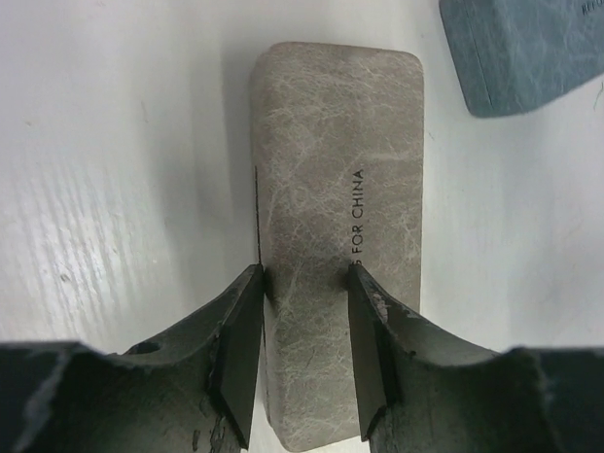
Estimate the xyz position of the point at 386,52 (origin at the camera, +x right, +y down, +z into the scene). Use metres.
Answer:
(0.032, -0.066, 0.142)

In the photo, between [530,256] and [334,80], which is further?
[530,256]

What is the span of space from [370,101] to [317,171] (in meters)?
0.034

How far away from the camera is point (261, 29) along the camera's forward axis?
0.156 meters

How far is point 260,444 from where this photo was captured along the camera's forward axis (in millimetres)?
184

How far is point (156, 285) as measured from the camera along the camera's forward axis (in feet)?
0.515

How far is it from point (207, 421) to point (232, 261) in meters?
0.101

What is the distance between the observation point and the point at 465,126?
0.195 meters

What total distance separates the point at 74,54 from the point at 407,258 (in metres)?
0.147

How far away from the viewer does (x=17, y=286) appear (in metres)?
0.141

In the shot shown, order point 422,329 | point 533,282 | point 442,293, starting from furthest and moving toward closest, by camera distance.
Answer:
1. point 533,282
2. point 442,293
3. point 422,329

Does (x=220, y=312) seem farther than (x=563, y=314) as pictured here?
No

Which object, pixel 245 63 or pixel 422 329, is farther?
pixel 245 63

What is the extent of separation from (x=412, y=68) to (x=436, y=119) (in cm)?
5.0

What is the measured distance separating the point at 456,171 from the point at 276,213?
11.2cm

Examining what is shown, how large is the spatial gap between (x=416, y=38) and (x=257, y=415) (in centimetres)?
19.6

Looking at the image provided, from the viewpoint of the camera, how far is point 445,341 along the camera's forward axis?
0.246ft

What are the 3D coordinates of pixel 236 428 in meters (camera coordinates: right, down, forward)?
(-0.015, 0.047, 0.089)

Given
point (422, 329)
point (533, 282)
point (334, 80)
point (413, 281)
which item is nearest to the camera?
point (422, 329)

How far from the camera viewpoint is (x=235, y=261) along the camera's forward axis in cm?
16.6

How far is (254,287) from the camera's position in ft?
0.398

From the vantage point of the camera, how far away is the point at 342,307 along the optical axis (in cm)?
14.9

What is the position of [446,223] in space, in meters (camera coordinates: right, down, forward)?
(0.077, -0.002, 0.201)
